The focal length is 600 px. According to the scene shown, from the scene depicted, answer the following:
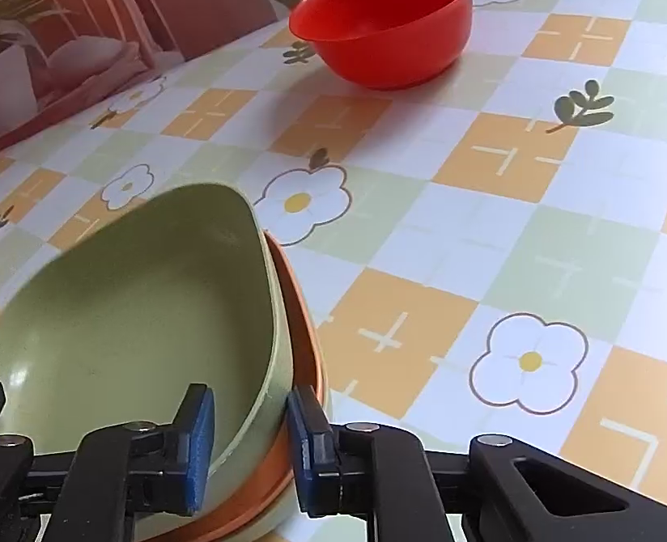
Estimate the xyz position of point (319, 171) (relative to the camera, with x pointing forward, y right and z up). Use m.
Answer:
(0.319, -0.007, 0.053)

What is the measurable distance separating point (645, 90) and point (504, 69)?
0.08m

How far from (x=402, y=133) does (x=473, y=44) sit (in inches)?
3.69

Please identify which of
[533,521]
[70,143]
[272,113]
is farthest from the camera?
[70,143]

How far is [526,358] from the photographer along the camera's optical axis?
8.16 inches

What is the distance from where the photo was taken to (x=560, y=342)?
0.21 meters

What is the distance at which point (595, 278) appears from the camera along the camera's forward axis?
8.56 inches

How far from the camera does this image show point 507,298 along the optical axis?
0.23 meters

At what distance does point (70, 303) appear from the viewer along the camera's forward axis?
215 millimetres

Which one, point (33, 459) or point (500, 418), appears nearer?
point (33, 459)

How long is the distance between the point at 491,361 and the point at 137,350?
124 millimetres

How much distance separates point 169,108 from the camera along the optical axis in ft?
1.45

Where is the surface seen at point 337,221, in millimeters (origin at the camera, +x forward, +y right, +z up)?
(289, 2, 24)

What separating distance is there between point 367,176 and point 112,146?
0.23 meters

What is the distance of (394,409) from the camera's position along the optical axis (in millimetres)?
212

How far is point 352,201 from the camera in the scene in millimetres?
295

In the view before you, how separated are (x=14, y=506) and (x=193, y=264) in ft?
0.44

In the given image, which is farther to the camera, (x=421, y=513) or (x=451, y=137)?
(x=451, y=137)

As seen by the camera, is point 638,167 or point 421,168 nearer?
point 638,167

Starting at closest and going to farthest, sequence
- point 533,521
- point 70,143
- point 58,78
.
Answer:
point 533,521 < point 70,143 < point 58,78

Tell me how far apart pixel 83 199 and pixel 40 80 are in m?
0.29

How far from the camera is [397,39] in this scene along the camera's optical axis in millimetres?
295

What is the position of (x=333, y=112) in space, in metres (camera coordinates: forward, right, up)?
(0.353, 0.001, 0.094)
